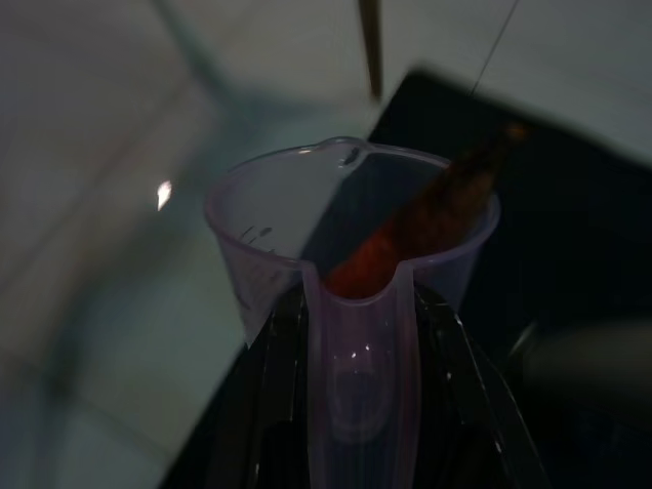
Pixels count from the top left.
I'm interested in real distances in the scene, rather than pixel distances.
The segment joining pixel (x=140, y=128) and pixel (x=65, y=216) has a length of 24.9 cm.
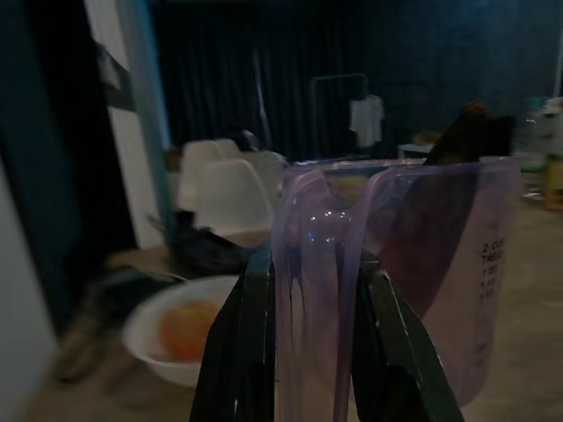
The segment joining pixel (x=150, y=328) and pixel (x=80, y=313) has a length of 18.2 cm.
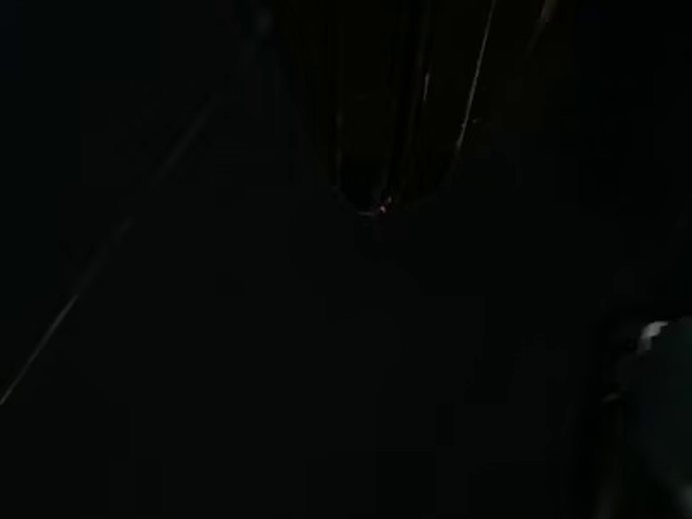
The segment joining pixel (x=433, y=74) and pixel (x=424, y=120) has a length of 0.7 cm.
